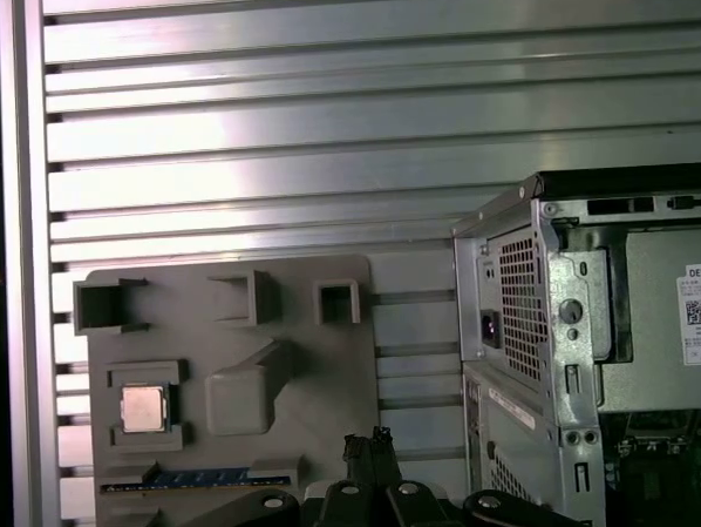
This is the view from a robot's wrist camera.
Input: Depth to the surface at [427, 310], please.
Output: 35.5 centimeters
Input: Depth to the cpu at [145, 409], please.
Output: 33.4 centimeters
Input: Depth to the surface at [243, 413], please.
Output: 20.7 centimeters
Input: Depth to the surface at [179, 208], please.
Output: 36.2 centimeters
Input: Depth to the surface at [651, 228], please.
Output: 19.8 centimeters
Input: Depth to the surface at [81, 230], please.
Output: 36.2 centimeters
